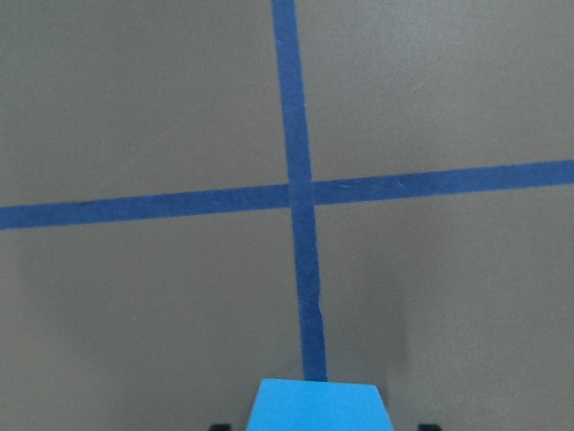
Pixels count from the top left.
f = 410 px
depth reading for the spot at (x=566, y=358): 16.9 cm
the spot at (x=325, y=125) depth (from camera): 17.5 cm
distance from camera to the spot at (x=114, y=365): 17.8 cm
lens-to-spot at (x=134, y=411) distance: 17.8 cm
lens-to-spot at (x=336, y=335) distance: 17.4 cm
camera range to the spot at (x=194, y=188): 17.8 cm
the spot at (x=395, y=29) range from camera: 17.4 cm
